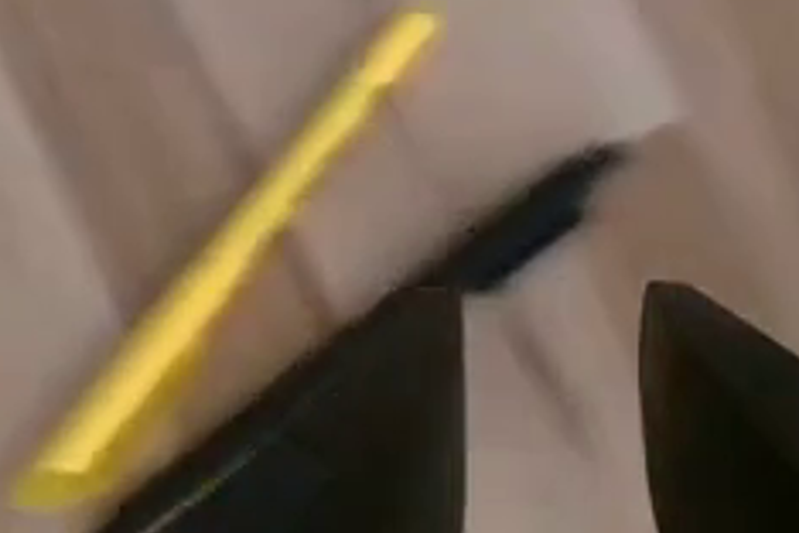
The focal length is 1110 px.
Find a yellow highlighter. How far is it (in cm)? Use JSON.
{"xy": [83, 456], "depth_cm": 23.6}
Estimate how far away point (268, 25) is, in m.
0.25
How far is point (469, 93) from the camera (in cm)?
24.7
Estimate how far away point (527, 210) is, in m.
0.24
